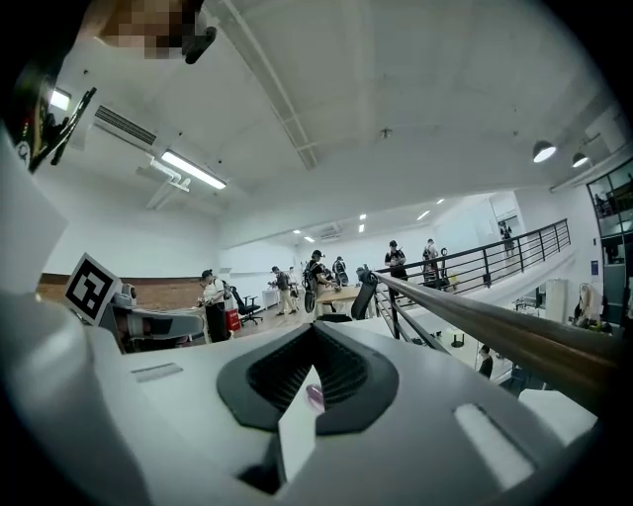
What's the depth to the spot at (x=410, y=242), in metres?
Depth: 5.60 meters.
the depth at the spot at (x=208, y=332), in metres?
Around 2.30 meters.
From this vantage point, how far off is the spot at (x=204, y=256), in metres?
Approximately 3.11 meters.
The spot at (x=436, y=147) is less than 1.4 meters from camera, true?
no
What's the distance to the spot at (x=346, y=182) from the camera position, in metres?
That's 2.77 meters.
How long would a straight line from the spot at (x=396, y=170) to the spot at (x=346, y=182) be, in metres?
That's roughly 1.01 meters.
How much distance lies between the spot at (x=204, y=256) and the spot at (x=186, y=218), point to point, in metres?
My estimate is 0.98 meters.
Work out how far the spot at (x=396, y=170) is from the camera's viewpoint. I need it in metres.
Roughly 2.51 meters from the viewpoint.
